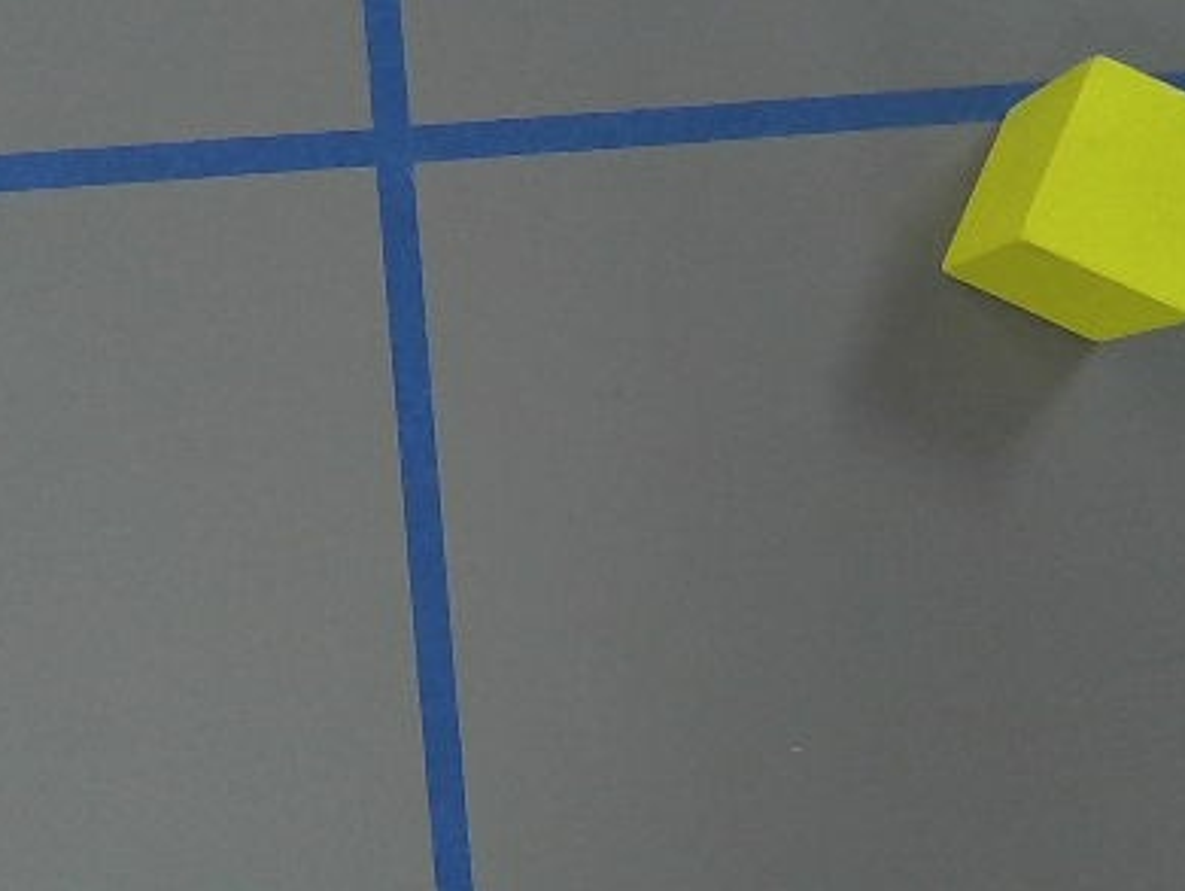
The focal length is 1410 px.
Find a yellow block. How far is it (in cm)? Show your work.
Location: (1116, 187)
Opposite edges: (1055, 320), (1164, 82)
Span in the image = √((1164 - 1055)² + (320 - 82)²) = 262 px
Physical span ≈ 6.4 cm
Depth = focal length × physical span / span in the image = 1410 × 6.4 / 262 = 34.4 cm
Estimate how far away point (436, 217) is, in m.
0.380
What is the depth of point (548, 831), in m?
0.383
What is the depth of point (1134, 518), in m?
0.389
